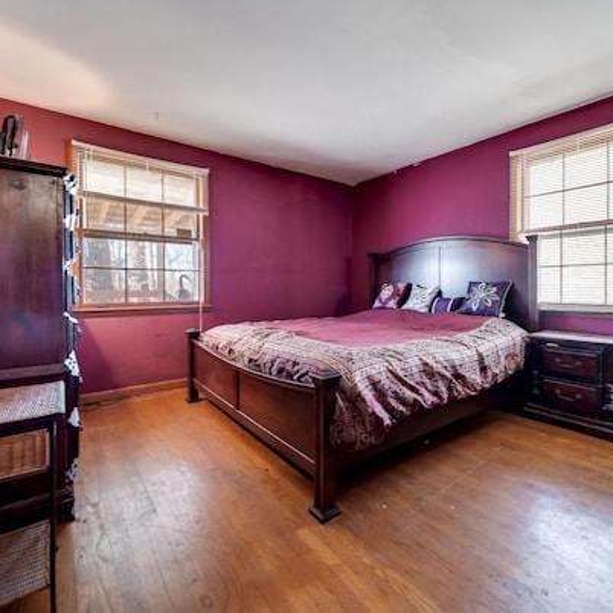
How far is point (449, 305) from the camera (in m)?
3.56
